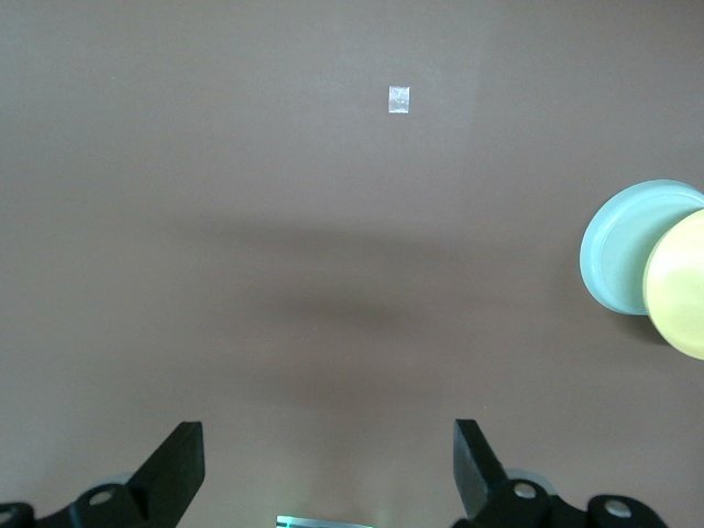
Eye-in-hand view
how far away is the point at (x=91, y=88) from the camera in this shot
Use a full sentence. The z-distance from the camera to the point at (x=91, y=88) is 502 millimetres.
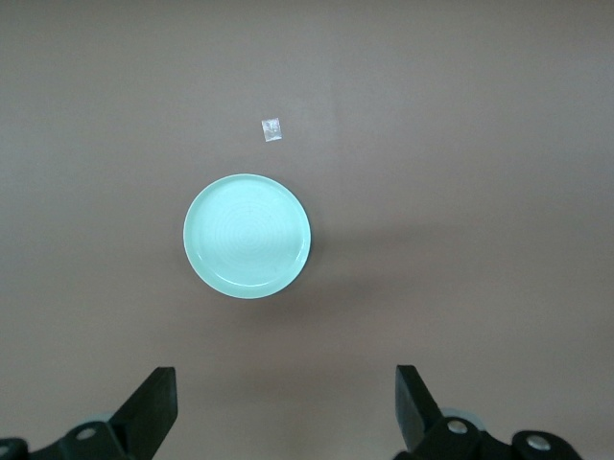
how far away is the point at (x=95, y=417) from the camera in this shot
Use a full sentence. The z-distance from the camera to the point at (x=95, y=417) is 604 millimetres.
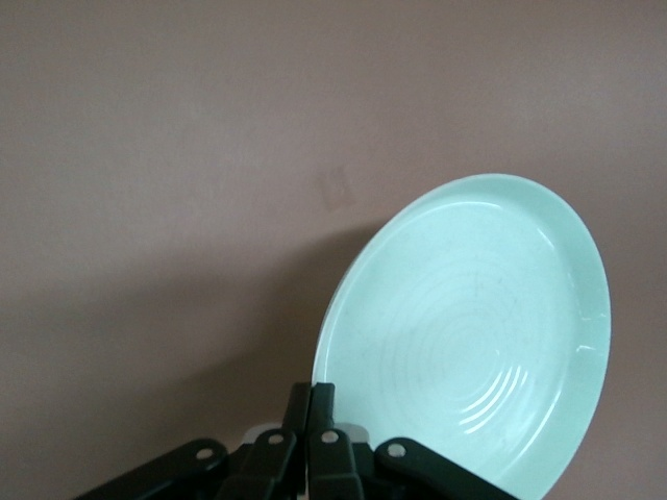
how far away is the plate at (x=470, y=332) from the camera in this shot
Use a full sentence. The z-distance from the camera to the plate at (x=470, y=332) is 204 millimetres.
